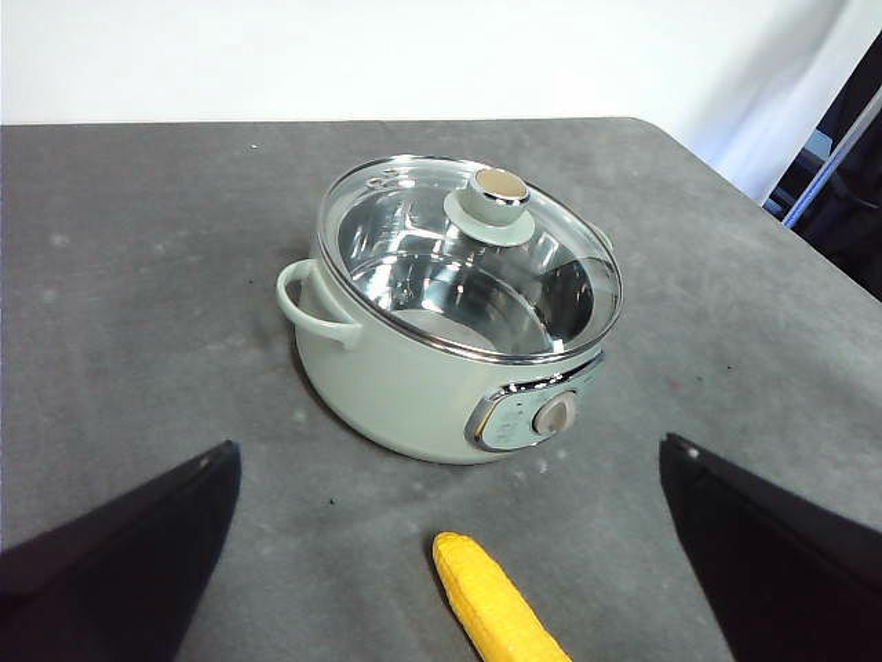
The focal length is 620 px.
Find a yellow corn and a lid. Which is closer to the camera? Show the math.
Yellow corn: pixel (506, 633), depth ≈ 36.7 cm
Lid: pixel (534, 288), depth ≈ 56.6 cm
Comparison: 36.7 < 56.6
Closer to the camera: yellow corn
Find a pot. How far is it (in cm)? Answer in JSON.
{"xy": [455, 311], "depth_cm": 58.7}
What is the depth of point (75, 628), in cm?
8.1
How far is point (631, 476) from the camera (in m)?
0.539
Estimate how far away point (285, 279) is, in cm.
41.8
